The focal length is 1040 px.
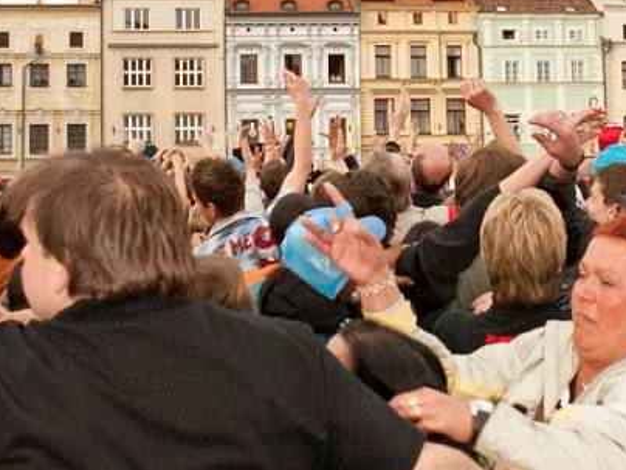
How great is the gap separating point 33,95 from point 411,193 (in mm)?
43618

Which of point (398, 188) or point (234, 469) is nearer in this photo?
point (234, 469)

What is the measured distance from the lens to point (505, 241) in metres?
3.95

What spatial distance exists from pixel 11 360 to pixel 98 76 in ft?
158

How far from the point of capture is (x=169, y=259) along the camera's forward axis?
2.04 m

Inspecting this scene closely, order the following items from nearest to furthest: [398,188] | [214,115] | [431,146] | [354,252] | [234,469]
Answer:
[234,469], [354,252], [398,188], [431,146], [214,115]

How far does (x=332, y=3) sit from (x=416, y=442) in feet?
162

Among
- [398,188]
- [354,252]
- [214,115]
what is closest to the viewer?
[354,252]

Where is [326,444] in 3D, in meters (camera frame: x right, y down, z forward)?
(0.03, 0.40, 2.00)

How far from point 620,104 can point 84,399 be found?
5230cm

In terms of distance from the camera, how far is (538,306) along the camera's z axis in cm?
398

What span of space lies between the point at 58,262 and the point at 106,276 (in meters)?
0.11

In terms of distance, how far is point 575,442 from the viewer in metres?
2.09

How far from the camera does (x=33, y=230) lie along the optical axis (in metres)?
2.08

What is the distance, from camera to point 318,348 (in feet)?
6.71

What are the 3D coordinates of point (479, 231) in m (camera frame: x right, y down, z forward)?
(0.72, -0.01, 4.49)

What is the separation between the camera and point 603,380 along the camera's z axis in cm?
267

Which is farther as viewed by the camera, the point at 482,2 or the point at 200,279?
the point at 482,2

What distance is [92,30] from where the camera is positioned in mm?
48620

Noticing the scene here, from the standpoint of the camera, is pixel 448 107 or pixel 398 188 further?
pixel 448 107

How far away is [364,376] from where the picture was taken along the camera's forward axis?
2.62 metres

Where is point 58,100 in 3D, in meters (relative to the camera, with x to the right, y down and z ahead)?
(-11.92, -6.31, 48.15)

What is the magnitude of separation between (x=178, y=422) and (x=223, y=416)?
0.08m
